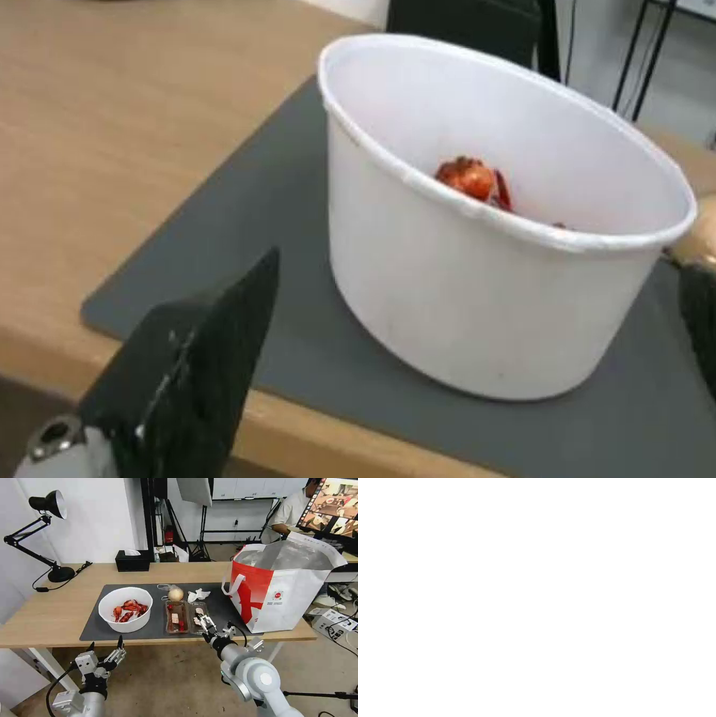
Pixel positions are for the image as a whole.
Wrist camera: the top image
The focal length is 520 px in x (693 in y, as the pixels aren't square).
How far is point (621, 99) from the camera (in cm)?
285.4
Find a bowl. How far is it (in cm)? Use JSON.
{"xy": [492, 213], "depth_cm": 23.0}
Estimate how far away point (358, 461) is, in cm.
25.3
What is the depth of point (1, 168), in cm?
33.4
